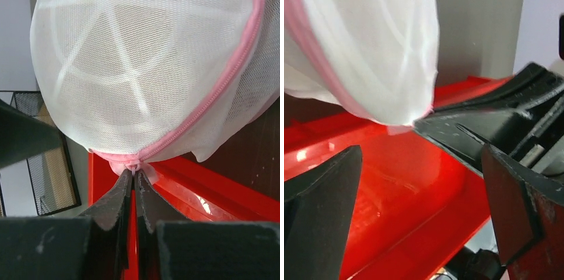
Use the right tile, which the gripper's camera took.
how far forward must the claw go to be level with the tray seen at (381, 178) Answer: 9.0 cm
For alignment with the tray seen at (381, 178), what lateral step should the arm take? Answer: Left: 5.3 cm
